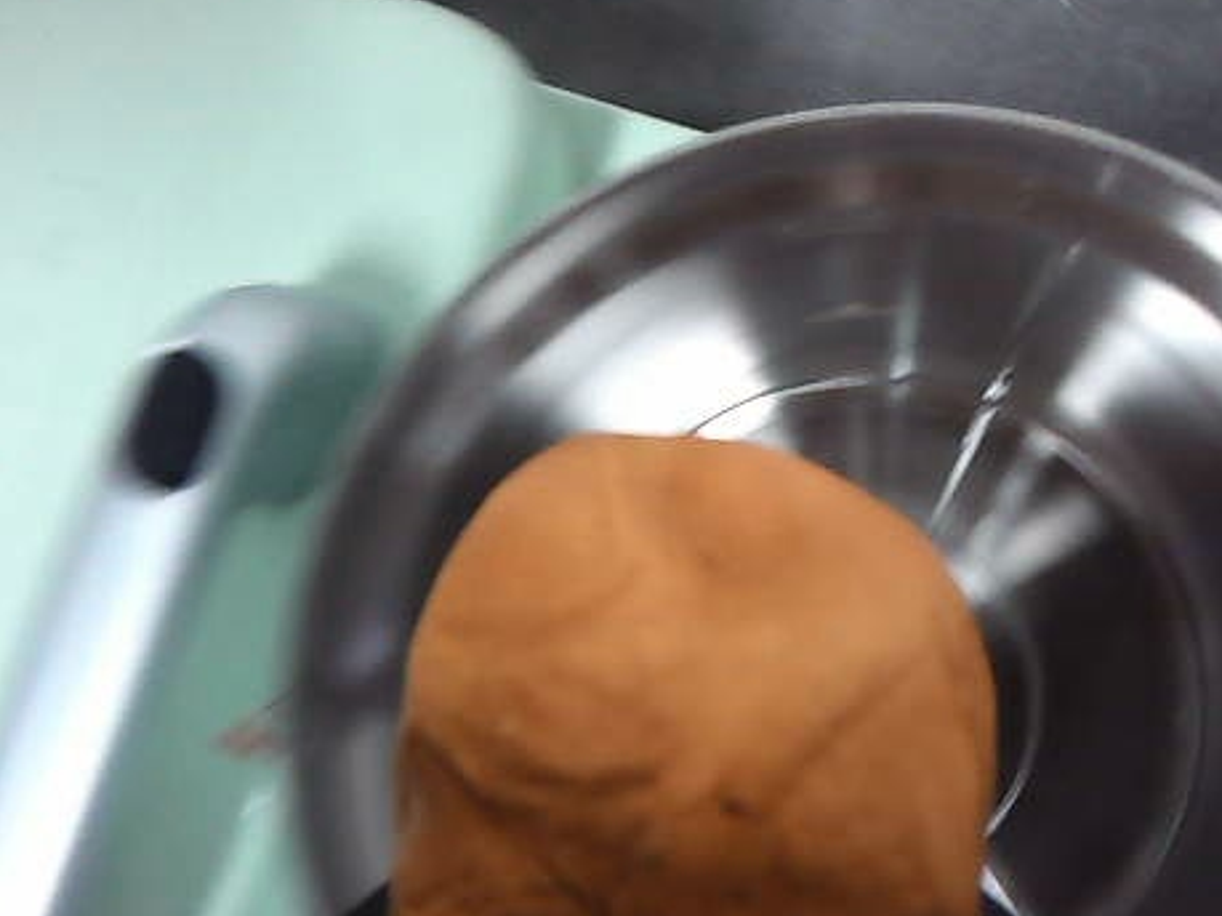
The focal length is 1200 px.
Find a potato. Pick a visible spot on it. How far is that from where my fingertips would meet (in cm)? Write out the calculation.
Where the fingertips would meet: pixel (664, 883), depth ≈ 12.3 cm
Potato: pixel (688, 840), depth ≈ 7.8 cm
Forward = object depth − fingertip depth = 7.8 − 12.3 = -4.5 cm
Right of the fingertips ≈ 0.1 cm
Down from the fingertips ≈ -1.4 cm
Straight-line distance = √(forward² + right² + down²) = √((-4.5)² + 0.1² + (-1.4)²) = 4.7 cm
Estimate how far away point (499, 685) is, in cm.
8.2
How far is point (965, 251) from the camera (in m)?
0.177
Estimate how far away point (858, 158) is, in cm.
17.3
